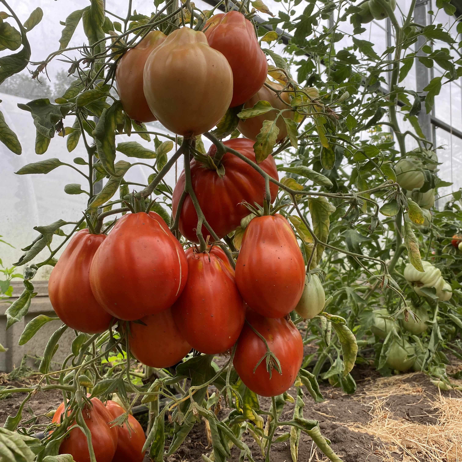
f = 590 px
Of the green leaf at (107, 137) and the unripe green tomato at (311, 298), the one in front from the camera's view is the green leaf.
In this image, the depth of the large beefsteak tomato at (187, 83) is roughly 507 mm.
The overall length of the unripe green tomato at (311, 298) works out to 50 mm.
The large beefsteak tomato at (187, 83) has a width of 77 mm.
